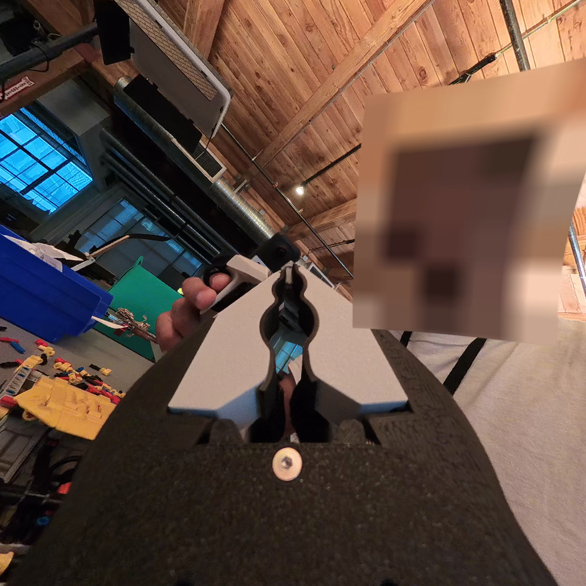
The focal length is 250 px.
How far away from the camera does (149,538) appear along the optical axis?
0.133ft

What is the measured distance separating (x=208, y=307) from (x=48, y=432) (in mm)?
132

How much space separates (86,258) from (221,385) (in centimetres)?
165.6

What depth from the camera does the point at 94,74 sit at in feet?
12.083

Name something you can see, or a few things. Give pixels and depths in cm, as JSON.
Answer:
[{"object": "blue bin", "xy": [47, 285], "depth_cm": 40.1}]

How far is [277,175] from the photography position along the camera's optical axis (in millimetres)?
3946

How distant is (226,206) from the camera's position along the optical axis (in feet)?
12.576

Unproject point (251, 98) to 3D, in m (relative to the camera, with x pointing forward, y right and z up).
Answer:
(3.114, -0.524, 2.468)

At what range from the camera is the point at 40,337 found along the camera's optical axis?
1.320 ft

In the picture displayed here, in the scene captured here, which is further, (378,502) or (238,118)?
(238,118)

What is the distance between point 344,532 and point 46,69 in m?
5.253

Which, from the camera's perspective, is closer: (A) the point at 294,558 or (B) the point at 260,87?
(A) the point at 294,558

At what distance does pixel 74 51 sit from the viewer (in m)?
3.205

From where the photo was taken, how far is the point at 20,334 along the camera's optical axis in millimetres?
367

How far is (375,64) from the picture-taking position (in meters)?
2.143

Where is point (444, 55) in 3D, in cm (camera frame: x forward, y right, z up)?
(187.6, 115.4, 181.3)

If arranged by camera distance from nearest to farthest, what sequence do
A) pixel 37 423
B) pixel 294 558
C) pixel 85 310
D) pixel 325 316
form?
pixel 294 558
pixel 325 316
pixel 37 423
pixel 85 310

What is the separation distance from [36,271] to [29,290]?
1.24 inches
